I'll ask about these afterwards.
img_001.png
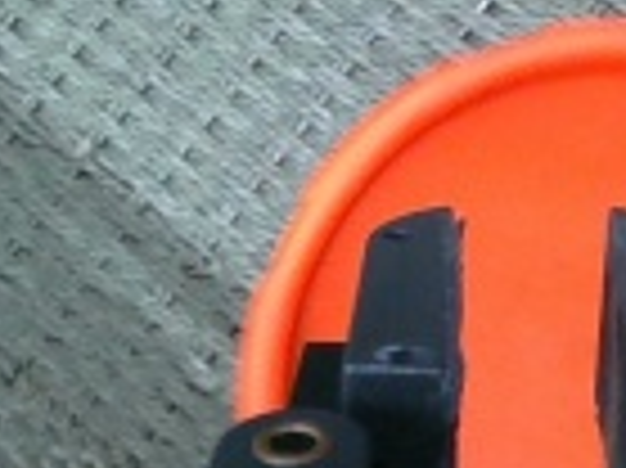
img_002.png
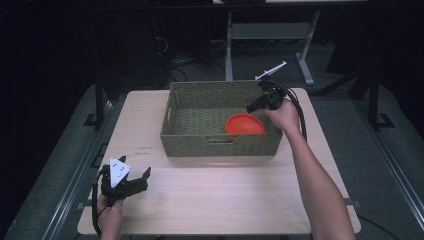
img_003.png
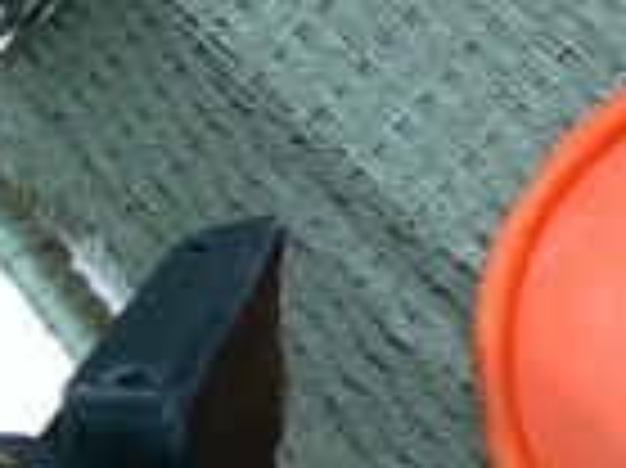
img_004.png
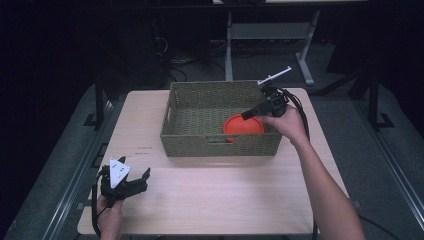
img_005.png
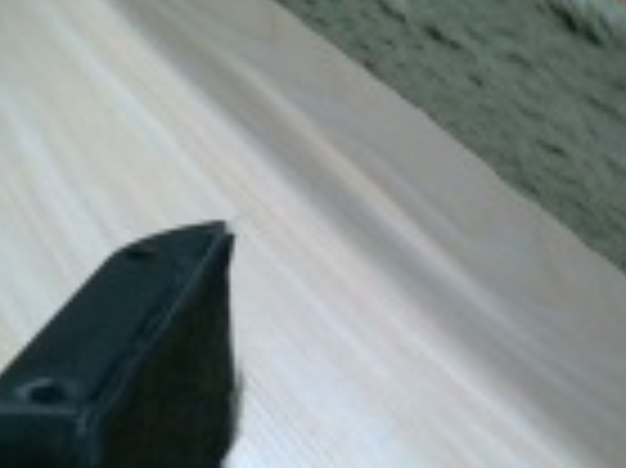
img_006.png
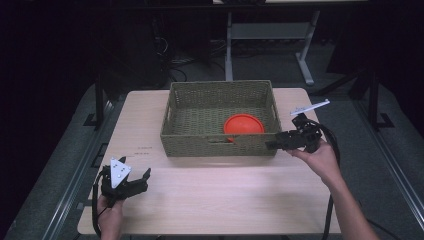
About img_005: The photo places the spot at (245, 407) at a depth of 28 centimetres.
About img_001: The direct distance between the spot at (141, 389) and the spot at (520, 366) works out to 11 centimetres.
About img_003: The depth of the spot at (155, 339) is 8 centimetres.
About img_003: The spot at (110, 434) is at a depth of 7 centimetres.
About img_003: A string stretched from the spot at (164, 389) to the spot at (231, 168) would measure 25 centimetres.
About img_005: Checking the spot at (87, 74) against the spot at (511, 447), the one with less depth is the spot at (511, 447).
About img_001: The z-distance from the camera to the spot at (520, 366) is 21 centimetres.
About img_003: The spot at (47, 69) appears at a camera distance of 36 centimetres.
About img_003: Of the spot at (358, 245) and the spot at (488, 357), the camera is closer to the spot at (488, 357).
